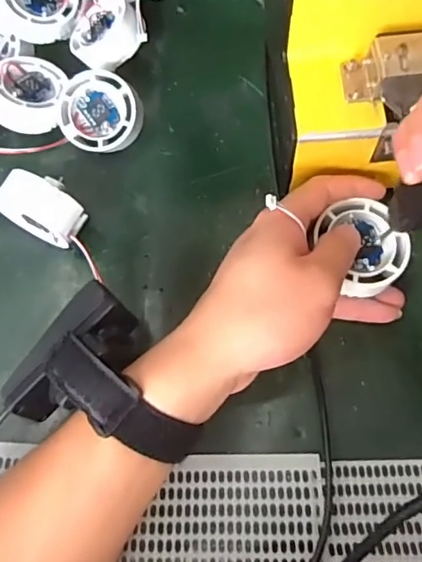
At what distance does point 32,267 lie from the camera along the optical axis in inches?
13.92

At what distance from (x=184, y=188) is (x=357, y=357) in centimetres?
15.3

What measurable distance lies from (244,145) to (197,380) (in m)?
0.183

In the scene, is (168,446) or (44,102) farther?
(44,102)

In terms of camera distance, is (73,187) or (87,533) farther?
(73,187)

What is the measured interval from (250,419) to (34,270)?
166mm

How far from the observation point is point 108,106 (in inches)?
13.71

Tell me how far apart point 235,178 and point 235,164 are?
0.011m

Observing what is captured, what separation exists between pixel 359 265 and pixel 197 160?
13.3 cm

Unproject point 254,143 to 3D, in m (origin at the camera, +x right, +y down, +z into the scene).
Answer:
(0.031, -0.098, 0.364)

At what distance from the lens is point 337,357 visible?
0.319 metres

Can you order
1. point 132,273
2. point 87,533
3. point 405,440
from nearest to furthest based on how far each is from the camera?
point 87,533 < point 405,440 < point 132,273

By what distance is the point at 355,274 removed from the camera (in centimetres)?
29.8

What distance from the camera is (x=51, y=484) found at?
25.4cm

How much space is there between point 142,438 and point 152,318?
0.320 ft

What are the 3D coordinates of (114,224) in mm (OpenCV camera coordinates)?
(-65, -39, 357)

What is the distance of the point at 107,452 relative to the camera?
9.74 inches

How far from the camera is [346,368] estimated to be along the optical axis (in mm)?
317

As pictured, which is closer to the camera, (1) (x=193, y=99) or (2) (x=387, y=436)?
(2) (x=387, y=436)

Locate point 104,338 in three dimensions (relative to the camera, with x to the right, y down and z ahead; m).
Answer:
(-0.052, 0.026, 0.265)

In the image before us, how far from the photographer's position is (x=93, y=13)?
0.378 metres

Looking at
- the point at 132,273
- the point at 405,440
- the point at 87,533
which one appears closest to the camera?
the point at 87,533

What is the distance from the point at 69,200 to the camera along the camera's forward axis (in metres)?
0.318
